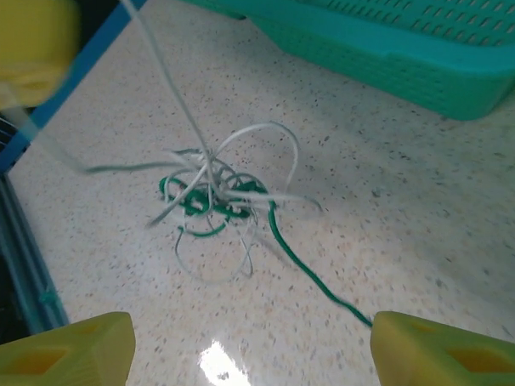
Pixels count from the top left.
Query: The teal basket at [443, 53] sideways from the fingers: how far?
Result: 3.3 in right.
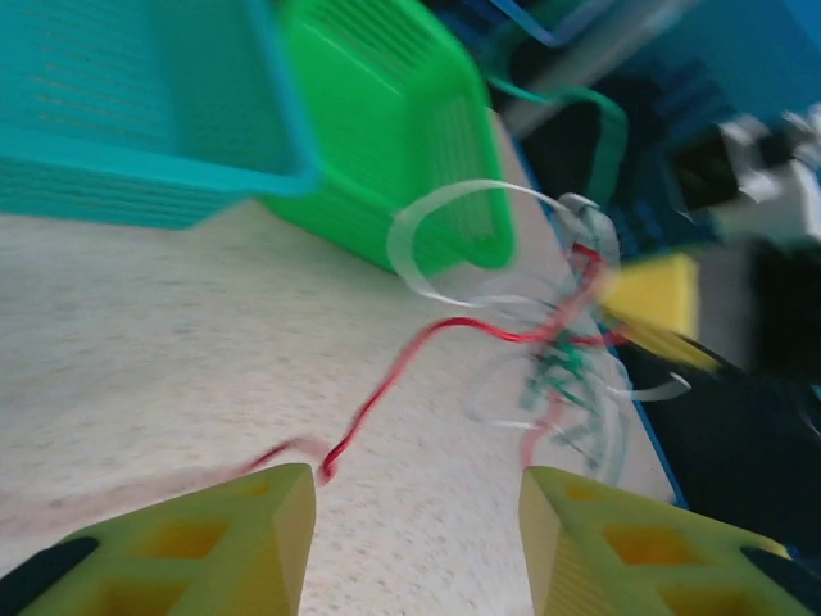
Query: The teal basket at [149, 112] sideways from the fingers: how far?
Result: 7.9 in left.
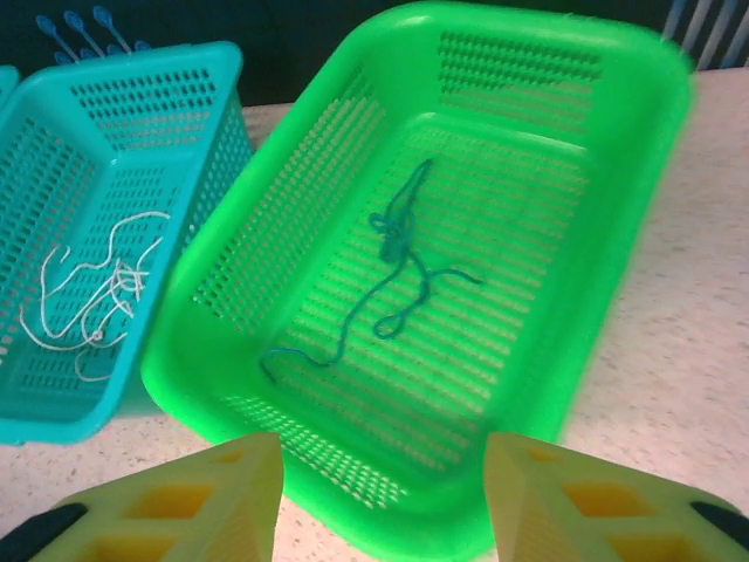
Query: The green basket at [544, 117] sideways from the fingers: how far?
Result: 5.6 in right.
